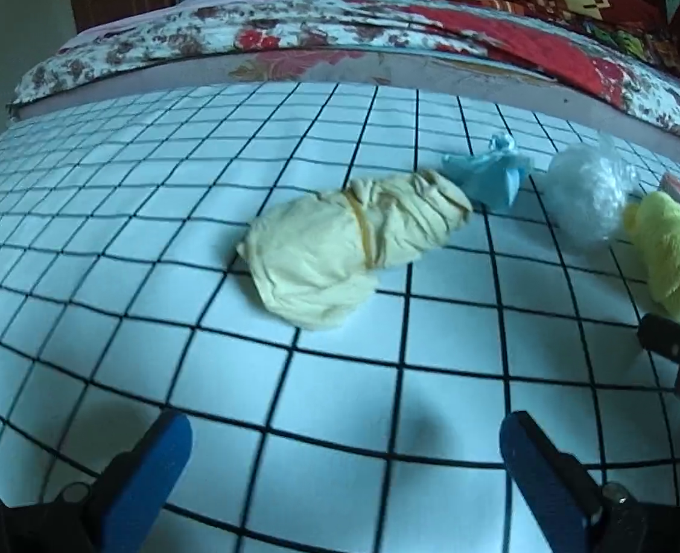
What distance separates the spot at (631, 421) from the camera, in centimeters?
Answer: 11.8 centimeters.
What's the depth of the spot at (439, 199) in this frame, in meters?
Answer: Its depth is about 0.162 meters.
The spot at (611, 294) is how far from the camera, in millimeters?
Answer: 171 millimeters from the camera.
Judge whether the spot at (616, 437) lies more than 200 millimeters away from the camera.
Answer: no
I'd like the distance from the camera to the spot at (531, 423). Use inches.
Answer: Roughly 3.5 inches from the viewpoint.
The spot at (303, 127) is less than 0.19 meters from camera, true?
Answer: no
